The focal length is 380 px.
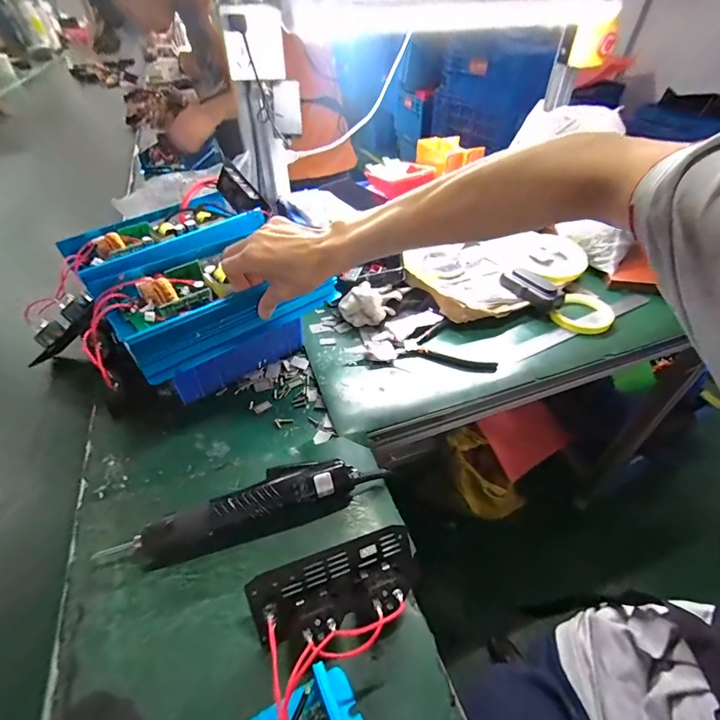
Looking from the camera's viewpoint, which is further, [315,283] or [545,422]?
[545,422]

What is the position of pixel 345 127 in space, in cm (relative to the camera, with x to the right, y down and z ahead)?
(-4.4, -69.0, 112.5)

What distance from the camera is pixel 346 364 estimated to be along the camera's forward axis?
0.544 meters

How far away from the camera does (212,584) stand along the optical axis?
0.340 m

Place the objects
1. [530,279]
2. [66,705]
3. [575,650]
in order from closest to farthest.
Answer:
1. [66,705]
2. [575,650]
3. [530,279]

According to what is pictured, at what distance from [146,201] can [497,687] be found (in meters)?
0.896

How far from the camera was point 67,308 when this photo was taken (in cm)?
53.5

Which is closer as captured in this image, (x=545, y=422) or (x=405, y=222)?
(x=405, y=222)

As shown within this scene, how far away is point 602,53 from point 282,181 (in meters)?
0.651

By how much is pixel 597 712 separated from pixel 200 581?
0.372 m

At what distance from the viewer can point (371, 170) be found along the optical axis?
787 mm

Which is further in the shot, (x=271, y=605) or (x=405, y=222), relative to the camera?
(x=405, y=222)

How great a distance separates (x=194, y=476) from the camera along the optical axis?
1.357 ft

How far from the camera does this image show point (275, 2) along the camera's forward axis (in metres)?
0.470

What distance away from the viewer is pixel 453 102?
7.068 feet

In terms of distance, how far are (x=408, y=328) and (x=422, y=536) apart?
2.268 ft

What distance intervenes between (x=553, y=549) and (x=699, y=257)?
1004 millimetres

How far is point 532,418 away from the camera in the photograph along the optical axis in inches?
40.41

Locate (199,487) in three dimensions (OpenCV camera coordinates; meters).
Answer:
(-0.171, 0.135, 0.402)

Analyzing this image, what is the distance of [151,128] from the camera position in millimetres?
1455

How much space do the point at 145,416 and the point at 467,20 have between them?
0.743 m

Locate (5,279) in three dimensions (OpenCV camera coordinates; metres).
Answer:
(-1.070, -0.244, 1.146)

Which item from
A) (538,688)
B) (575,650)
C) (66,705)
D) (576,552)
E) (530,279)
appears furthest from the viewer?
(576,552)
